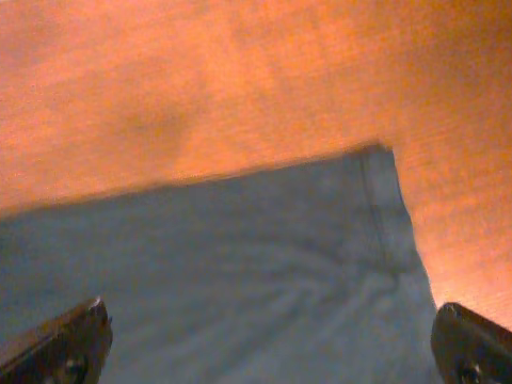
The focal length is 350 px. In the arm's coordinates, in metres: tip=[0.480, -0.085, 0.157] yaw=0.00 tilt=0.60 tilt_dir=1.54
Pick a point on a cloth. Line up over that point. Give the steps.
Cloth: at (254, 271)
Spot straight below the gripper: (266, 274)
Error right in the image ≈ -0.009 m
Error up in the image ≈ 0.002 m
Image right, in the arm's axes = (cos(yaw), sin(yaw)) = (cos(0.00), sin(0.00)) = (1.000, 0.000)
Image up, in the arm's axes = (-sin(yaw), cos(yaw)) = (0.000, 1.000)
Move = error right · image right + error up · image up = -0.009 · (1.000, 0.000) + 0.002 · (0.000, 1.000) = (-0.009, 0.002) m
New position = tip + move = (0.480, -0.085) + (-0.009, 0.002) = (0.471, -0.083) m
Length of the move = √((-0.009)² + 0.002²) = 0.009 m
Lined up to begin with (within 0.02 m)? 0.009 < 0.02, so yes
